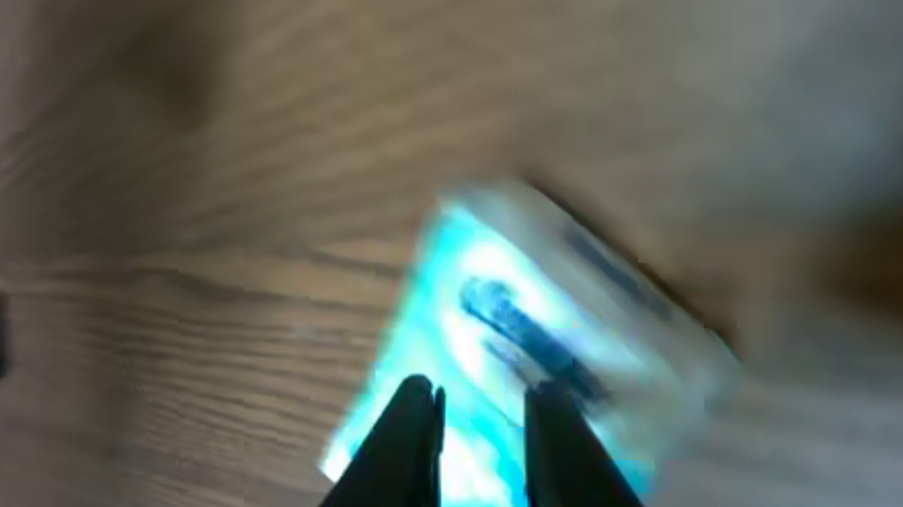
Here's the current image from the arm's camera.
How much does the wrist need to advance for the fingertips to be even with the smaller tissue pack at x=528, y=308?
1.4cm
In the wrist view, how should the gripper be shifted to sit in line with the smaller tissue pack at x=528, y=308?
0.4cm right; 0.8cm up
